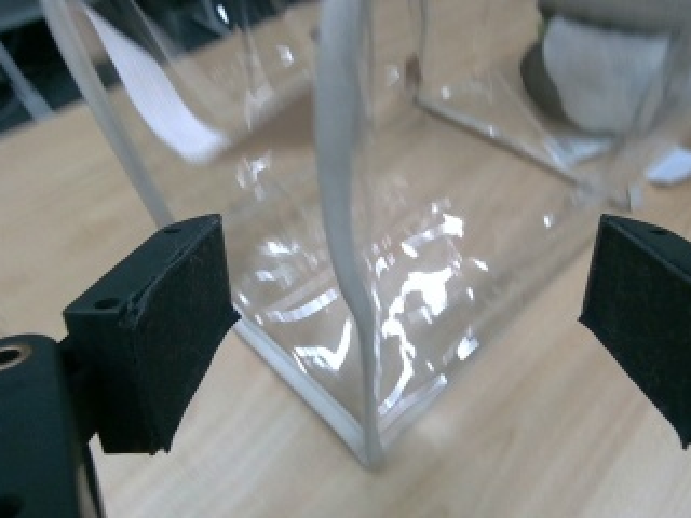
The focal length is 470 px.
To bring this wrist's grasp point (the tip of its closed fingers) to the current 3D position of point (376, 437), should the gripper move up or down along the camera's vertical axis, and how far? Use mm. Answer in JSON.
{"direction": "down", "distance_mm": 93}

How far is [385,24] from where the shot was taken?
52.1 centimetres

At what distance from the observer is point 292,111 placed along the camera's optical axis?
424 mm

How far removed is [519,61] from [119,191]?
14.96 inches

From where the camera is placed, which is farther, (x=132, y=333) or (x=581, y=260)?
(x=581, y=260)

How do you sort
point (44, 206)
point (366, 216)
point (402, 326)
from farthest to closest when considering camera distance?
point (44, 206)
point (366, 216)
point (402, 326)

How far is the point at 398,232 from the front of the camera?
1.044 ft

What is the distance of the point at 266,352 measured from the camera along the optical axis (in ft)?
0.873

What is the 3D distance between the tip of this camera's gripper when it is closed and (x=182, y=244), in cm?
4.7

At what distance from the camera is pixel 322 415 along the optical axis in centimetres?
24.3

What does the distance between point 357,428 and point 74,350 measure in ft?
0.618

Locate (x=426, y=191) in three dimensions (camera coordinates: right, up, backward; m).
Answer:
(0.060, 0.050, -0.341)

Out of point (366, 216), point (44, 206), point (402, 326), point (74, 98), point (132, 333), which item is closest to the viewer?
point (132, 333)

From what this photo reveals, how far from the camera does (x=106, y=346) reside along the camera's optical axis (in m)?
0.068

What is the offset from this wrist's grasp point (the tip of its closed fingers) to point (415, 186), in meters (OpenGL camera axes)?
(0.040, 0.049, -0.239)

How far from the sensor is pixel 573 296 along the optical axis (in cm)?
27.1

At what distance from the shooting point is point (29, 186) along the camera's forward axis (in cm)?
39.0

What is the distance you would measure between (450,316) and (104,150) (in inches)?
12.90

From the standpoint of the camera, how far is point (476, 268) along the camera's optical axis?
292 mm

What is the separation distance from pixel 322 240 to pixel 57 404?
26.4 centimetres

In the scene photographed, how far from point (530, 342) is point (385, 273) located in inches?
3.77

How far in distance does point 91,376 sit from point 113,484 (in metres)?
0.204

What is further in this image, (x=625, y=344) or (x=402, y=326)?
(x=402, y=326)

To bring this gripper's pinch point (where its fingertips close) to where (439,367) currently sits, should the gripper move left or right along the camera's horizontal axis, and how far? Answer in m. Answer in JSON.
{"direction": "right", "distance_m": 0.039}

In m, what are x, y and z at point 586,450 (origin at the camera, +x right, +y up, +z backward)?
(0.117, -0.093, -0.219)

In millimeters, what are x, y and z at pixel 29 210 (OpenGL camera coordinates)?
(-239, 37, -372)
